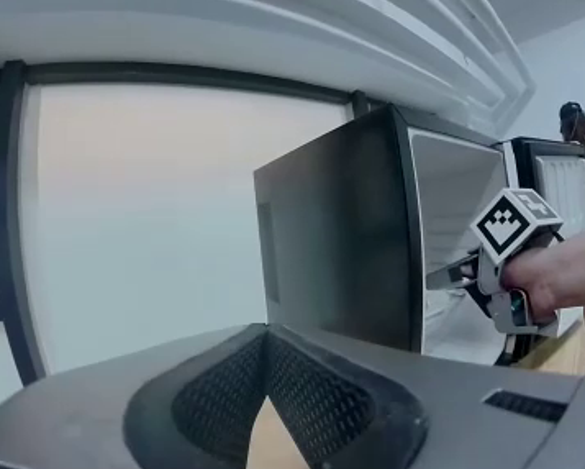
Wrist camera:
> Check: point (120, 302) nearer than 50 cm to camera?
No
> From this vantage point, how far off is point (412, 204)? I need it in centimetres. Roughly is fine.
I'd say 23 cm.
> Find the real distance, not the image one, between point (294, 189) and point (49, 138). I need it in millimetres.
Just about 942 mm.
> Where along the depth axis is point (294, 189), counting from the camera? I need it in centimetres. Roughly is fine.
38 cm from the camera.
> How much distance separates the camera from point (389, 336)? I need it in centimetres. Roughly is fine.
About 26 cm.
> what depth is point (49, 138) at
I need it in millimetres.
Roughly 604 mm from the viewpoint.
